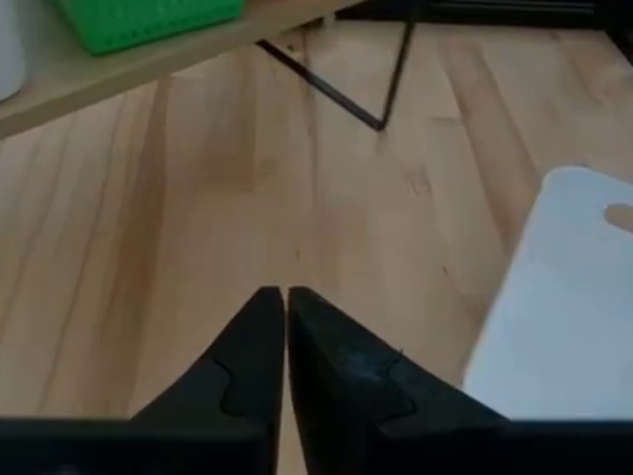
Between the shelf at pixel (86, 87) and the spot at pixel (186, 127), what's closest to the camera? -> the shelf at pixel (86, 87)
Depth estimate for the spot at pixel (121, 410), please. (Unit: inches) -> 11.9 inches
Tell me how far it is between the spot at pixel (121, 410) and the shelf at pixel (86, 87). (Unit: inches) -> 7.0 inches
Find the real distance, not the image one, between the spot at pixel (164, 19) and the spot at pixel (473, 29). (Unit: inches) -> 17.3 inches
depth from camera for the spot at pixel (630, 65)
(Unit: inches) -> 23.6 inches
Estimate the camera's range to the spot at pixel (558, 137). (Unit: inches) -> 20.1 inches
